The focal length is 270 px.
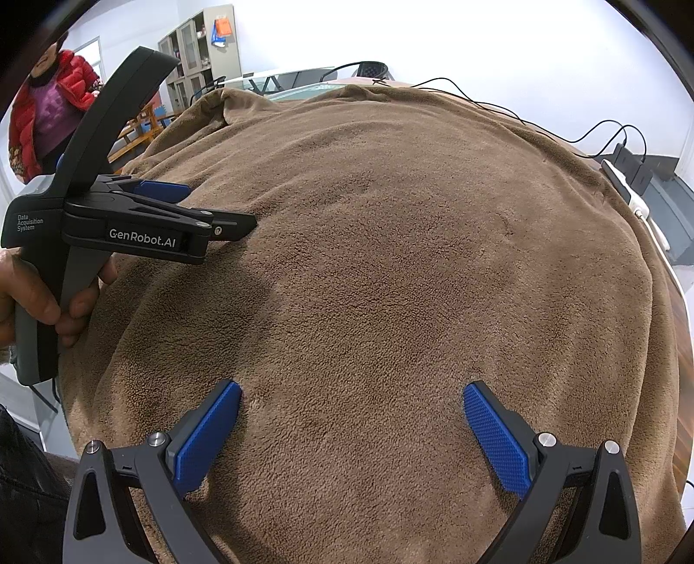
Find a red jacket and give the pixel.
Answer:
(24, 134)

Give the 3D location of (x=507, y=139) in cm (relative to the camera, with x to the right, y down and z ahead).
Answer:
(22.2, -23.8, 27.6)

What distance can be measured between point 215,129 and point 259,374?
1.408ft

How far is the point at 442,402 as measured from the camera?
10.2 cm

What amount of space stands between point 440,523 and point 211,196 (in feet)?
0.834

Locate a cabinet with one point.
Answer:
(204, 48)

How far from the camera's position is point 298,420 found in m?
0.099

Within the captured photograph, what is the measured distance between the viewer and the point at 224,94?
0.311 metres

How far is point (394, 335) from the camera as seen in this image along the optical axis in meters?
0.119

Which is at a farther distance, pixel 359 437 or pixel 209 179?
pixel 209 179

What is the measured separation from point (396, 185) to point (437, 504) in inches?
7.89

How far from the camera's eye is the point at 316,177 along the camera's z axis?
191 mm

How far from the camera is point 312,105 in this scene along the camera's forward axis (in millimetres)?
326

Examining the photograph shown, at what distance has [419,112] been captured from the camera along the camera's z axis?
31.6 centimetres

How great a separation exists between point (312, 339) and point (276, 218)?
0.306 feet

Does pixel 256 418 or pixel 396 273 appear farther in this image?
pixel 396 273

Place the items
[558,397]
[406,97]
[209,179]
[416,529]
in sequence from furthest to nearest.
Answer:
[406,97] > [209,179] > [558,397] > [416,529]

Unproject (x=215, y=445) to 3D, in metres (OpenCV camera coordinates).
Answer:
(-0.049, 0.050, 0.079)

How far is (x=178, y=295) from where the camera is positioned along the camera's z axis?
0.429ft
